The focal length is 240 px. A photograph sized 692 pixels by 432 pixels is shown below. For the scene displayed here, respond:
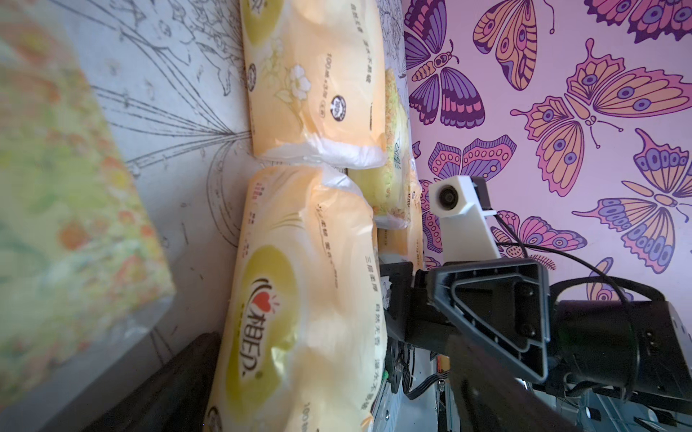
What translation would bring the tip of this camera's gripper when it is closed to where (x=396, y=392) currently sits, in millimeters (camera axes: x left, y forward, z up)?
(-76, 206, -161)

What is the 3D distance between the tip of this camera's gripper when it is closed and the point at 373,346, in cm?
1.5

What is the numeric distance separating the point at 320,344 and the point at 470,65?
63.2cm

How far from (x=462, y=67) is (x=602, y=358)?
540mm

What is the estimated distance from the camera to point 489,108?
52.2 centimetres

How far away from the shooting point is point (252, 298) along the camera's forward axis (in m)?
0.077

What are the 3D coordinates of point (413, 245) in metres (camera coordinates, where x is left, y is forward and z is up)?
(-0.099, 0.308, -0.040)

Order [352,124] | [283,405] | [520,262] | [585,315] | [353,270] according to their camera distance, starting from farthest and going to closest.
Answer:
[585,315], [520,262], [352,124], [353,270], [283,405]

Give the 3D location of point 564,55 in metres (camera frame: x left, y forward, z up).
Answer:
(-0.431, 0.454, 0.275)

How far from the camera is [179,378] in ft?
0.234

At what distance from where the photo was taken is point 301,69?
97 mm

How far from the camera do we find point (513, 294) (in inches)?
6.11

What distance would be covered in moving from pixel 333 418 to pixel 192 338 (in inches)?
2.24

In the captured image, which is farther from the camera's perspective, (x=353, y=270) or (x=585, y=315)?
(x=585, y=315)

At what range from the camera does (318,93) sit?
4.05 inches

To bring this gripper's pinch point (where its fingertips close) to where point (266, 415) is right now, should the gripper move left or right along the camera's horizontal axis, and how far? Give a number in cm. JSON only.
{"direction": "left", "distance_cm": 1.9}

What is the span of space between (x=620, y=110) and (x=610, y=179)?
116 millimetres

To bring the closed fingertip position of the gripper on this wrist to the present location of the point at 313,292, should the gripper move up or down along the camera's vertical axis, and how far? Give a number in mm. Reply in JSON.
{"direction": "up", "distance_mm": 26}

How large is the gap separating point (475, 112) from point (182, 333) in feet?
2.061

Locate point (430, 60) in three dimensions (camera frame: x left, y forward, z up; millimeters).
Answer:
(-218, 553, 323)

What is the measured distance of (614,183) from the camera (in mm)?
459

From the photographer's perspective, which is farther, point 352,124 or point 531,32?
point 531,32

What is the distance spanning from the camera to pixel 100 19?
7.0cm

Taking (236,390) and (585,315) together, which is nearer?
(236,390)

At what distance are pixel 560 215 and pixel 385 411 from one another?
0.515m

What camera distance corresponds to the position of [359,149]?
0.132m

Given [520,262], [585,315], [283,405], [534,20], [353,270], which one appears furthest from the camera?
[534,20]
